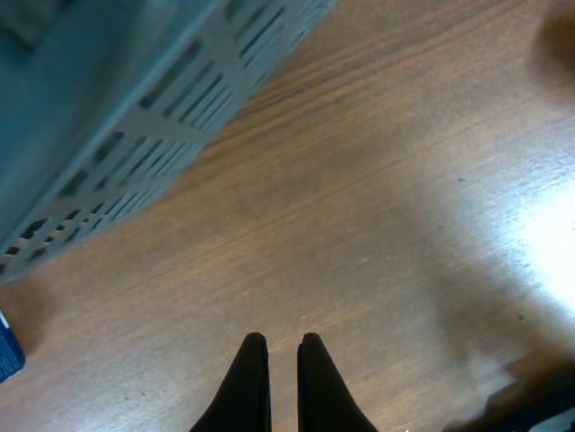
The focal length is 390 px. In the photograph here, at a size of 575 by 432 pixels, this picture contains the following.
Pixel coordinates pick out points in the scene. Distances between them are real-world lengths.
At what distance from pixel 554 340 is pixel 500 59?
25.1 cm

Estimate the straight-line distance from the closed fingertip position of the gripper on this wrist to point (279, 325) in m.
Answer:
0.255

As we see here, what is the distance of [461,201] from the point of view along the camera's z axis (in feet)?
1.074

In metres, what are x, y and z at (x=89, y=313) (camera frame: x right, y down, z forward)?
(-0.173, 0.085, 0.344)

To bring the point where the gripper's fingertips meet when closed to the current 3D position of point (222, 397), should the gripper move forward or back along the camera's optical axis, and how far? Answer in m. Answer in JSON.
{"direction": "back", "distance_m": 0.031}

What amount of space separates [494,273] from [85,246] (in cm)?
35.5

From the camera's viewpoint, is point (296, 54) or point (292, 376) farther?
point (292, 376)

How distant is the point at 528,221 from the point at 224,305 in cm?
27.4

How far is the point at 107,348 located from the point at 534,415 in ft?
1.256

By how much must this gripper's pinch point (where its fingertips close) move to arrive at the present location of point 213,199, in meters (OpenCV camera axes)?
(-0.064, -0.048, 0.237)

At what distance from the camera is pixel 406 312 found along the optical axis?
33.9cm

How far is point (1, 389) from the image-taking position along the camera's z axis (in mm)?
353

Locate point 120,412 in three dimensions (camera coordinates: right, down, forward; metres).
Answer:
(-0.151, 0.177, 0.353)

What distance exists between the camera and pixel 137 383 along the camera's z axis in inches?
13.79

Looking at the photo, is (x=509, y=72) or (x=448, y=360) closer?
(x=509, y=72)

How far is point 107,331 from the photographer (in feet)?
1.134

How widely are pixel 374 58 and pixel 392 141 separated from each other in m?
0.069

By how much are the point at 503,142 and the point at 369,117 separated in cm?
11.6

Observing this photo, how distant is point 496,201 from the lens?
32.7 centimetres

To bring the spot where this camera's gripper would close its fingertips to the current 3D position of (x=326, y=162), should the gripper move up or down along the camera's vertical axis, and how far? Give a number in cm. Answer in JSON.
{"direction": "up", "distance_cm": 7.9}

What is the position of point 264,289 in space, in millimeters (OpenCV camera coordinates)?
(-20, 64, 339)

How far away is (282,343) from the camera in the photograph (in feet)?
1.128

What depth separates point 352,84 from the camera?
319 mm

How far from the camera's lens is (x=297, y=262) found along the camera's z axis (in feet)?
1.102
